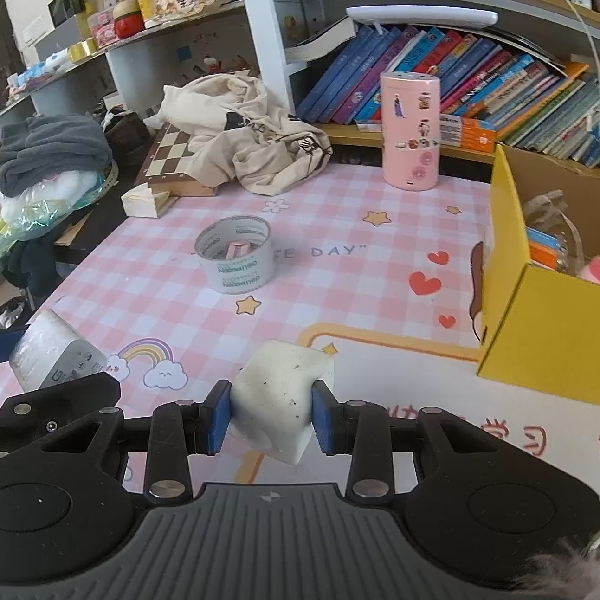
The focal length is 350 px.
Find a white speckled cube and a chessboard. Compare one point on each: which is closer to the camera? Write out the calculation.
White speckled cube: pixel (270, 393), depth ≈ 13.5 cm
Chessboard: pixel (167, 161), depth ≈ 52.7 cm
Comparison: 13.5 < 52.7
Closer to the camera: white speckled cube
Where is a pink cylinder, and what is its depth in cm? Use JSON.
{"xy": [409, 96], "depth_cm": 35.1}
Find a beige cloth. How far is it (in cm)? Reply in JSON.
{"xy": [245, 138], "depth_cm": 48.0}
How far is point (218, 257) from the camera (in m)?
0.40
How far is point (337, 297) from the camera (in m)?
0.33
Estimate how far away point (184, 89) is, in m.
0.46
